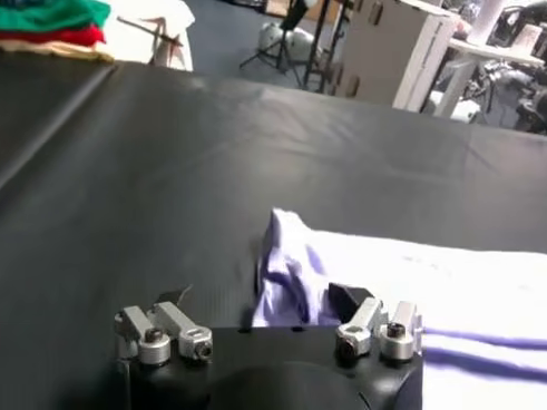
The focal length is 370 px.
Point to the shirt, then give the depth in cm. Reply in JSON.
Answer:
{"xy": [472, 290], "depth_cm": 27.6}

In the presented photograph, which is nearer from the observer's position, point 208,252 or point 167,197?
point 208,252

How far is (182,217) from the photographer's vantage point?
0.284m

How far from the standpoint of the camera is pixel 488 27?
4.352 feet

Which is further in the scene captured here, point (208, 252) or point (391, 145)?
point (391, 145)

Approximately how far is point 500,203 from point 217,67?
2.992 metres

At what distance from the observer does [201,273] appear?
24.4 cm

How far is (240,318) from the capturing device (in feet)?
0.762

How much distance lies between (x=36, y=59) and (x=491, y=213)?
0.585 meters

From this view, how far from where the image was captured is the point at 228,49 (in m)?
3.567

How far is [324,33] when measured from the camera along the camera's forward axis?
3.383 metres

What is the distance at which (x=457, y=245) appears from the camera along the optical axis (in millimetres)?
338

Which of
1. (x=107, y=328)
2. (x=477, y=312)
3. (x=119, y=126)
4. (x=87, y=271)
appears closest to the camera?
(x=107, y=328)

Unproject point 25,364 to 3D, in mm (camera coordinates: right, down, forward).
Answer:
(-121, 78, 169)

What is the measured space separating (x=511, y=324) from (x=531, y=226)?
0.633ft

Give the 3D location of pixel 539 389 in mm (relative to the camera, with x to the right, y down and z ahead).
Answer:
(173, 120, 248)

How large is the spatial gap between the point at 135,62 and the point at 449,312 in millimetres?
503

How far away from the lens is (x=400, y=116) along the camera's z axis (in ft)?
1.882
